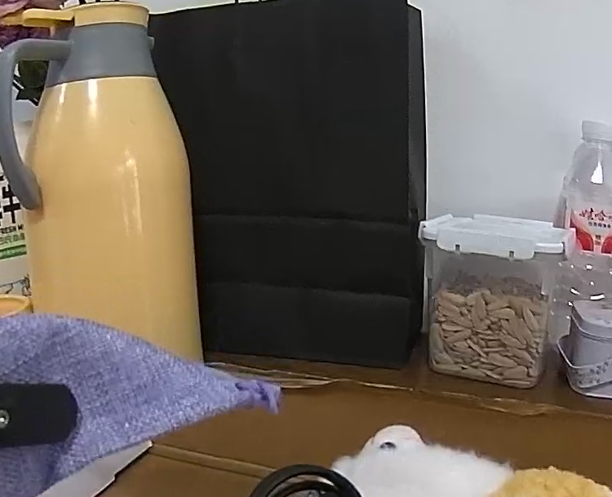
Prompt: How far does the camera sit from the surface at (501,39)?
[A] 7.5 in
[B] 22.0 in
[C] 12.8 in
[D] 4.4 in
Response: B

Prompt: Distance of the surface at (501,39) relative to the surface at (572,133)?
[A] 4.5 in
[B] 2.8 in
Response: A

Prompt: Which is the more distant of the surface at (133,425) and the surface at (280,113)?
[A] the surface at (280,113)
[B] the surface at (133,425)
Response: A

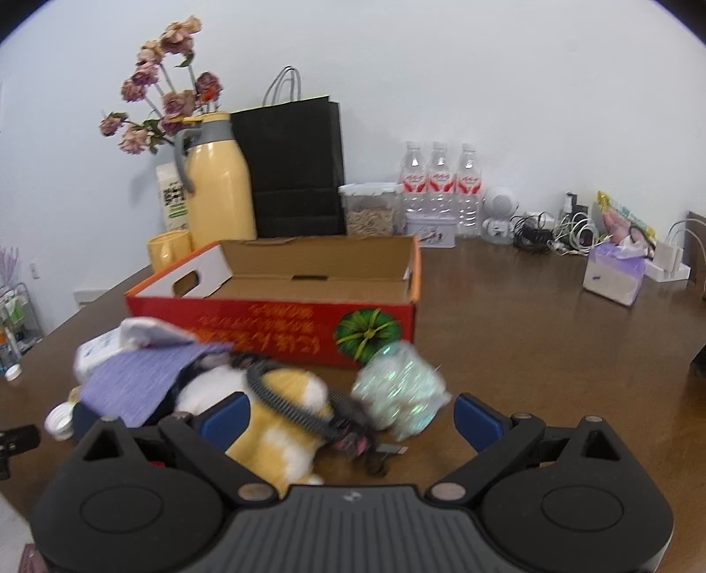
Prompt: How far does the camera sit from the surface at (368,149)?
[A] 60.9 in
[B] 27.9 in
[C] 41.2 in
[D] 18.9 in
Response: B

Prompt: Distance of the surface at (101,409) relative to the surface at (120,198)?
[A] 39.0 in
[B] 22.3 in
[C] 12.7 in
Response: A

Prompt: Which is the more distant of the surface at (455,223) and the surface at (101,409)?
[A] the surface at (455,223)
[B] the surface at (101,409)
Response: A

